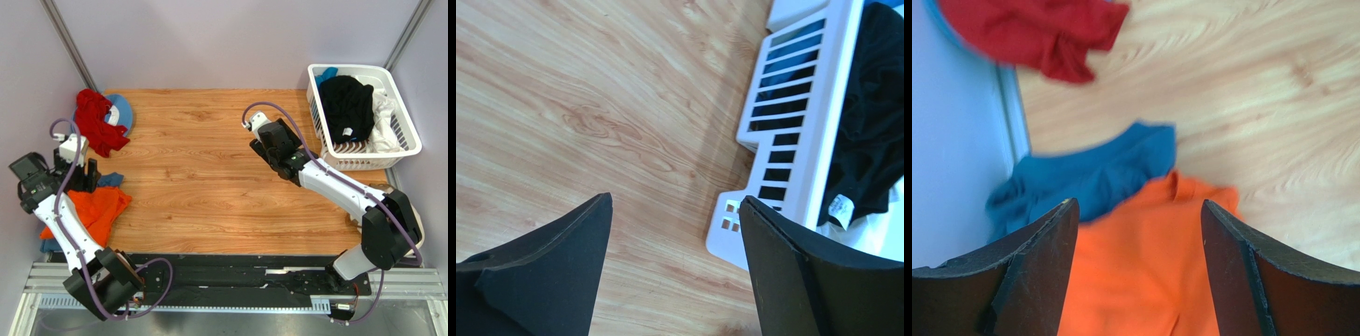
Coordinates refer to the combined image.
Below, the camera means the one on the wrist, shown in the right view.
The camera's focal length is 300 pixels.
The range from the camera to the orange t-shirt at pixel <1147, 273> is 11.5 in.
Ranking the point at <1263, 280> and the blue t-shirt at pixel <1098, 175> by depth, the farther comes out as the blue t-shirt at pixel <1098, 175>.
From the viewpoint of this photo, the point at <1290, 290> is 2.4 in away.
